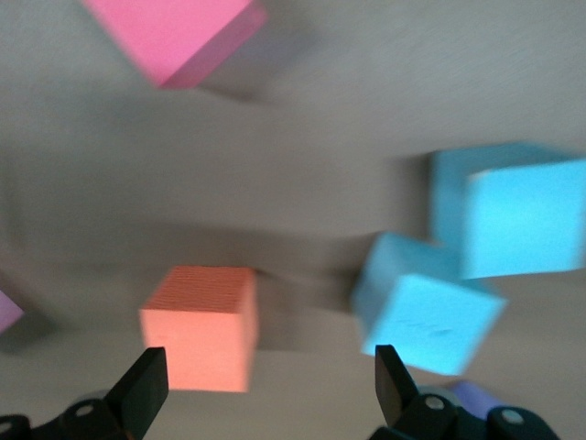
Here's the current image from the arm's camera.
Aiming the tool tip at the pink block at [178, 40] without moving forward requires 4.2 cm to the left and 14.1 cm up.
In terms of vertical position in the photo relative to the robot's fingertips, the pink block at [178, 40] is further up.
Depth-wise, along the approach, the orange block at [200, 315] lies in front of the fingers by 4.7 cm.
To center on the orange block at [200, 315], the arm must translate left.
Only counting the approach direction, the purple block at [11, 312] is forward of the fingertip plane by 11.7 cm.
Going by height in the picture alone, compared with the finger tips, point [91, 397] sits lower.
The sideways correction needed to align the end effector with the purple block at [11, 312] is 21.5 cm to the left.
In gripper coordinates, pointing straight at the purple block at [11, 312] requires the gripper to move down.
